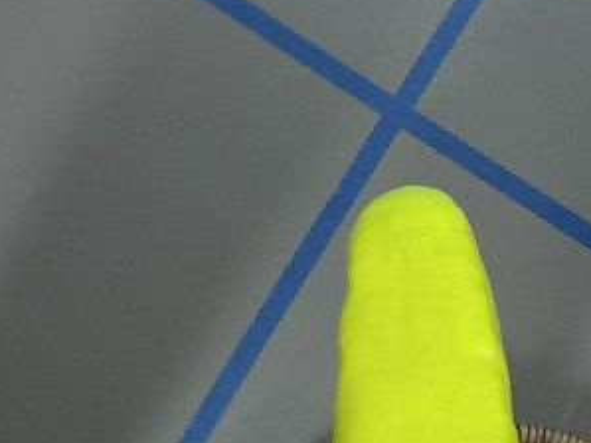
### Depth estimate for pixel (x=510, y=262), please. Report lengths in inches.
15.8 inches

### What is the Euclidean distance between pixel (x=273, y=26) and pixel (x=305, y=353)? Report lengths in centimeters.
14.7 centimeters

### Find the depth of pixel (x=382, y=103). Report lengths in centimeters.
41.2 centimeters

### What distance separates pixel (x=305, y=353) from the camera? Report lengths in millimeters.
398 millimeters

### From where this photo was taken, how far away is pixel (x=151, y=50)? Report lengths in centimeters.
41.9 centimeters

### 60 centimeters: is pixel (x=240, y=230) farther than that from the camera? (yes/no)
no

